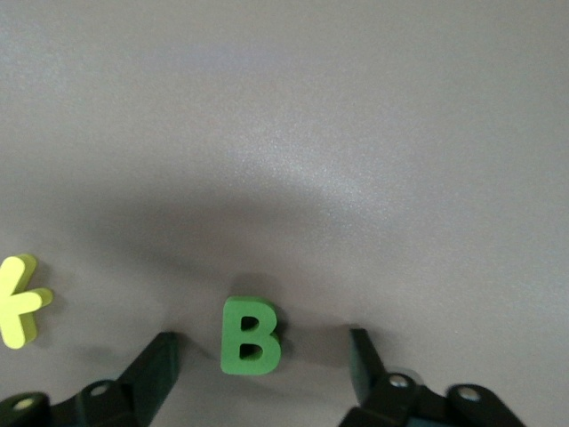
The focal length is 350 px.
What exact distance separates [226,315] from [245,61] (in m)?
0.104

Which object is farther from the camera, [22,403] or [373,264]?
[373,264]

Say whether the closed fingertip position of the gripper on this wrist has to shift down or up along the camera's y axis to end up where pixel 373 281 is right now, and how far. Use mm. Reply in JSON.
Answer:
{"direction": "up", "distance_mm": 31}

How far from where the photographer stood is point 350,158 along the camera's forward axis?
14.6cm

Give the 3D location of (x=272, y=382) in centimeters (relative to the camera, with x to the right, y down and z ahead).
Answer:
(-0.6, 7.3, 14.9)

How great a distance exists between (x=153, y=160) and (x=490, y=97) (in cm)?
14.6

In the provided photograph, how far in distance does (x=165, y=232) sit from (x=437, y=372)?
13.4 centimetres

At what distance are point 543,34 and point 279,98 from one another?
118 millimetres

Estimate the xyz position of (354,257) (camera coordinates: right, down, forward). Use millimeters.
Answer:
(29, 18, 148)

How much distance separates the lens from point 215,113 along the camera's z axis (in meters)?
0.143

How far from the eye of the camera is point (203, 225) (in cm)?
14.4

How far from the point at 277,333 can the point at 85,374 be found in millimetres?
83

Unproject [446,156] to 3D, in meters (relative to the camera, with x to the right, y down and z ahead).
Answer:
(0.069, -0.025, 0.148)

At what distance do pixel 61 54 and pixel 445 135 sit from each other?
163mm

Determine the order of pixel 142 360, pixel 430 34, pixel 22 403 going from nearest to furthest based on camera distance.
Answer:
pixel 22 403
pixel 142 360
pixel 430 34

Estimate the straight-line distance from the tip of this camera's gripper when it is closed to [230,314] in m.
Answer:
0.034

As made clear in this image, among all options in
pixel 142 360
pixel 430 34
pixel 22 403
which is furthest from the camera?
pixel 430 34

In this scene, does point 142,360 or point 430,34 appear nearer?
point 142,360

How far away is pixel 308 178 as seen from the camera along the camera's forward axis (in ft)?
0.477

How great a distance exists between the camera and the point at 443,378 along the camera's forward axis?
0.152 meters

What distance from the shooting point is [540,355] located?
154 millimetres

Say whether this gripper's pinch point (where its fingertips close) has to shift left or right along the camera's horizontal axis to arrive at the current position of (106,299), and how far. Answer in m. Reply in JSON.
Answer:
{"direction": "left", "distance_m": 0.065}

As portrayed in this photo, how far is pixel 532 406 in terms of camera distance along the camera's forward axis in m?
0.155

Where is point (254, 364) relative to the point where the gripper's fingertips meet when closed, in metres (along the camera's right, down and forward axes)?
(-0.002, 0.001, -0.024)

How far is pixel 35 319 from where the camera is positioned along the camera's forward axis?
143 mm

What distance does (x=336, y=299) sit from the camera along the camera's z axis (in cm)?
14.8

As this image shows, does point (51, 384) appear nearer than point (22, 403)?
No
